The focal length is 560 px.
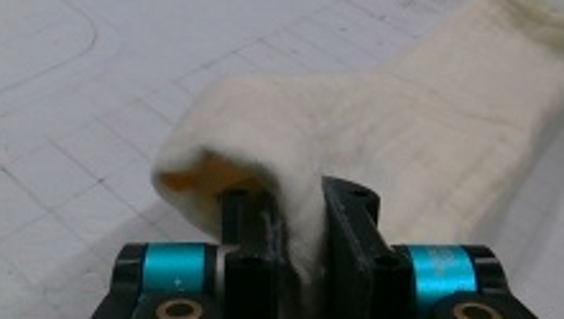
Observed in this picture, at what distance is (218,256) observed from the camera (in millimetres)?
85

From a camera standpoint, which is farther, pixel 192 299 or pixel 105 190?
pixel 105 190

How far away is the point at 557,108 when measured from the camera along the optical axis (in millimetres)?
264

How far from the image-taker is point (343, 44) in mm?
282

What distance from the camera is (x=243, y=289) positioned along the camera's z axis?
0.078 m

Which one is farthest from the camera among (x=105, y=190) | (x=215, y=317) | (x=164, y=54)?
(x=164, y=54)

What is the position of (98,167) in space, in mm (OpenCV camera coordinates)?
(-61, 3, 180)

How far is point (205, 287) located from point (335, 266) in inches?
1.00

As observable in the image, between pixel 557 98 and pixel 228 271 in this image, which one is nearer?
pixel 228 271

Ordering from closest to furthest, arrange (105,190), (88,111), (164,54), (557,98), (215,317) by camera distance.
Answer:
(215,317) → (105,190) → (88,111) → (164,54) → (557,98)

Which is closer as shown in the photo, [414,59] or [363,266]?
[363,266]

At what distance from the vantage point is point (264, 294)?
79 mm

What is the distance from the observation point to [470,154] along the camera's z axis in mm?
211

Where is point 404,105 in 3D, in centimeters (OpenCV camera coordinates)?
(4.7, -2.0, 22.1)

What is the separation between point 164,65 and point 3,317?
129mm

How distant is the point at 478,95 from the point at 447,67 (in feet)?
0.071

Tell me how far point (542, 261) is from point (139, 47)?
179 millimetres

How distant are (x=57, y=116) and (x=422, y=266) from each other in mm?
153

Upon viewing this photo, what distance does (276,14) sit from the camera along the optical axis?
0.949ft

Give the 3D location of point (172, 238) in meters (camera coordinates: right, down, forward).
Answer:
(-0.034, 0.024, 0.166)

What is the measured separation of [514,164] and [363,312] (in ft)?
0.516

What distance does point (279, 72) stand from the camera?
0.249 m

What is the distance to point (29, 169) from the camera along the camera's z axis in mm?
172
